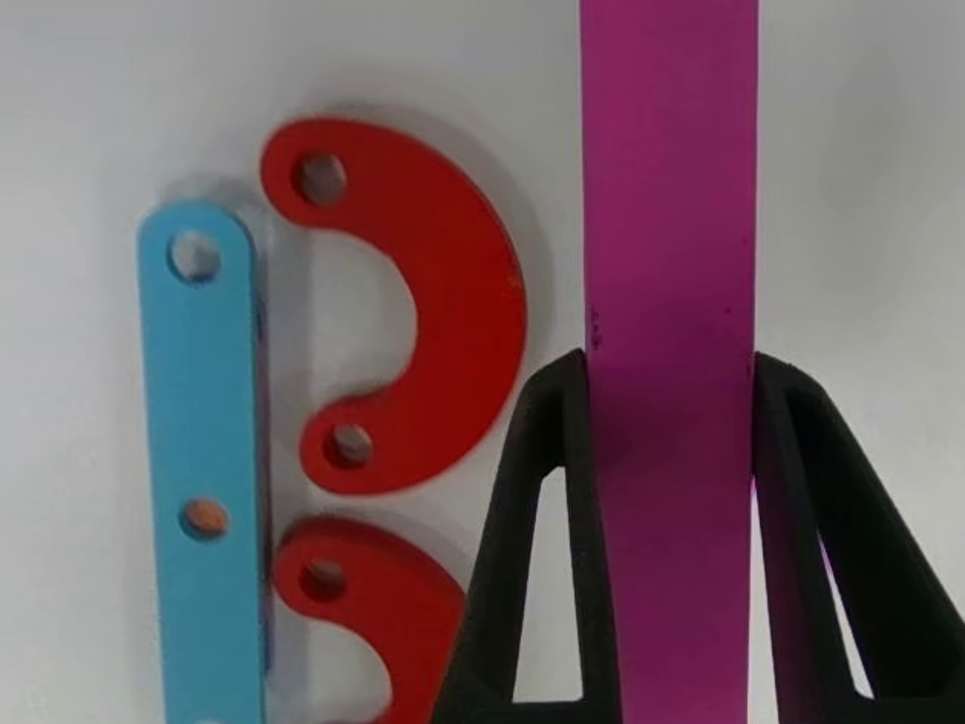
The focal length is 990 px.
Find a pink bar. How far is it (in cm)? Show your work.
Position in the image: (671, 193)
Edge pixels: (587, 365), (754, 365)
Size in the image = 754 - 587 = 167 px
True size ≈ 2.1 cm
Distance = focal length · true size / size in the image = 990 · 2.1 / 167 = 12.4 cm
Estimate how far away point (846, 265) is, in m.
0.189
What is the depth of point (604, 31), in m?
0.113
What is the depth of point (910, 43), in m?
0.177
